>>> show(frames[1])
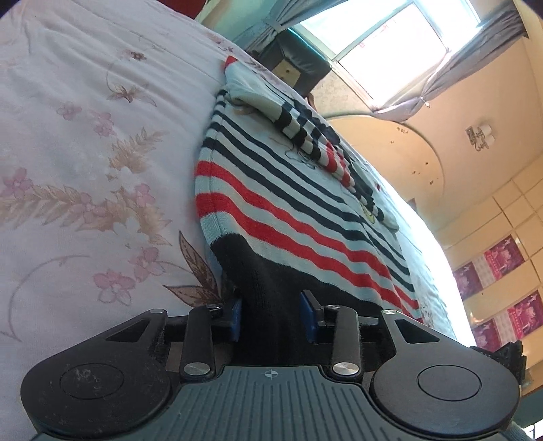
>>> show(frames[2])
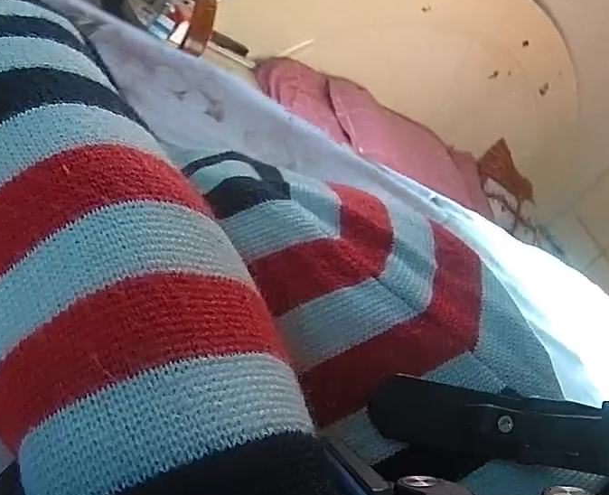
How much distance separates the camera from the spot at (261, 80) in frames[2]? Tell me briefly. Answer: 1796 millimeters or so.
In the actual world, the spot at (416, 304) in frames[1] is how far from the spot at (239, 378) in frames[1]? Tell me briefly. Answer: Looks like 434 millimeters.
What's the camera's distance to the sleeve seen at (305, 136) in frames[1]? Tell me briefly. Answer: Somewhere near 354 millimeters.
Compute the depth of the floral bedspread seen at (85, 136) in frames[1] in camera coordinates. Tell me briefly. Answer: I'd say 125 millimeters.
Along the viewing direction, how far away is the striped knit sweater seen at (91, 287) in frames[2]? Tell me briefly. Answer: I'd say 110 millimeters.
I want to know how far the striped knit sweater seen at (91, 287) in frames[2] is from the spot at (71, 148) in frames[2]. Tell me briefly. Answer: Around 32 millimeters.
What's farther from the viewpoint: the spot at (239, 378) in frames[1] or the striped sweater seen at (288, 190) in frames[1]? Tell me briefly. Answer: The striped sweater seen at (288, 190) in frames[1] is more distant.
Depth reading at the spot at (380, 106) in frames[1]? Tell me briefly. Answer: I'd say 1709 millimeters.
